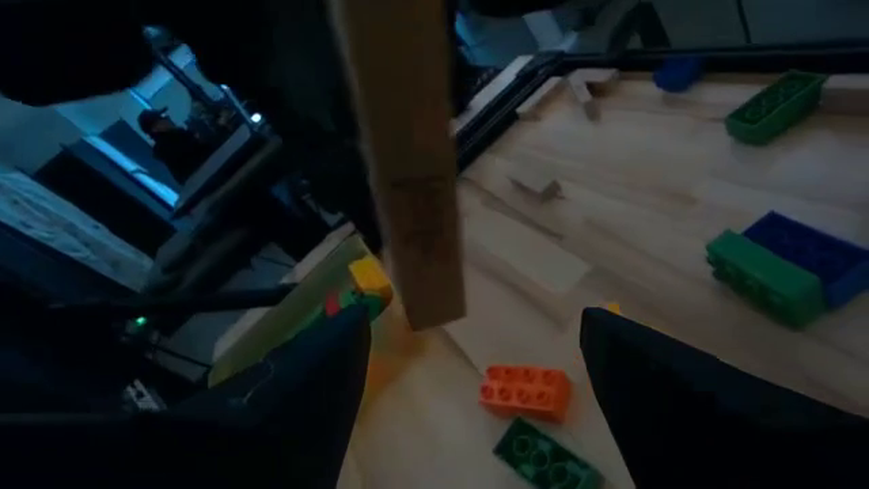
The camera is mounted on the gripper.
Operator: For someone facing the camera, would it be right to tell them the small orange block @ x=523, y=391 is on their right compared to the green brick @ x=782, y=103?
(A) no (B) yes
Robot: (B) yes
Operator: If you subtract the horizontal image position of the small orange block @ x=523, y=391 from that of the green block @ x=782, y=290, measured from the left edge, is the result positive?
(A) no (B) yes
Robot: (B) yes
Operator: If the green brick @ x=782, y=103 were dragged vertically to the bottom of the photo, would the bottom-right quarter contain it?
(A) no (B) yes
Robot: (B) yes
